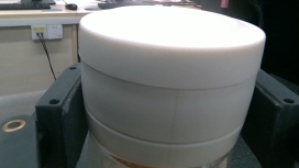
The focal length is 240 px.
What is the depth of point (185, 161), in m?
0.068
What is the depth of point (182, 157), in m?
0.067
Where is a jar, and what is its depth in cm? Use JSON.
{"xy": [171, 67], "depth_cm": 5.7}
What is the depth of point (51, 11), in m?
1.408
